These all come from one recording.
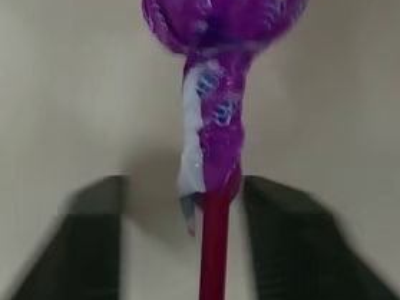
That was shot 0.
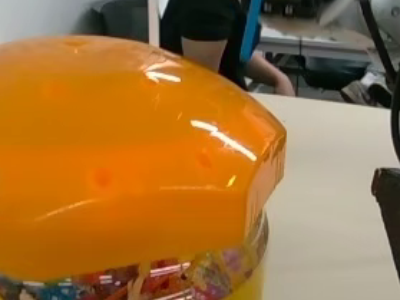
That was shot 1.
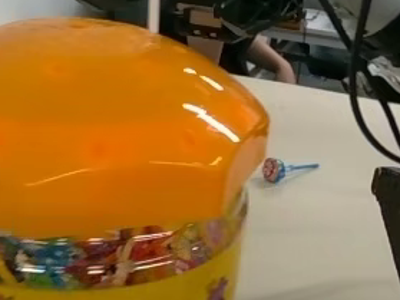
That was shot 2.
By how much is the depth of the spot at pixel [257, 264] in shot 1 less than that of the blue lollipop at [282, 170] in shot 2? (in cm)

45.0 cm

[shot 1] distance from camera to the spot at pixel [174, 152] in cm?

14.4 cm

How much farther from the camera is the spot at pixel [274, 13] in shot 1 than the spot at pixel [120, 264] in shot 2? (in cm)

13.4 cm

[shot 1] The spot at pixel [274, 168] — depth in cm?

17.7 cm

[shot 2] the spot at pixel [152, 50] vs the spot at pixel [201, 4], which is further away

the spot at pixel [201, 4]

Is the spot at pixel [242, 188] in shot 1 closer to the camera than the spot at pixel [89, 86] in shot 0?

no

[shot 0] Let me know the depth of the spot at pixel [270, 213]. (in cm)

8.7 cm

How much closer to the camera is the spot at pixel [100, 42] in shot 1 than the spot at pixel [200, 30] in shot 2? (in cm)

12.4 cm

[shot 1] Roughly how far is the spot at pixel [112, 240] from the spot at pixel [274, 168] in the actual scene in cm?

6.4 cm

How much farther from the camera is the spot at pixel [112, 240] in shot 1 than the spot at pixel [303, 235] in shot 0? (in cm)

5.4 cm

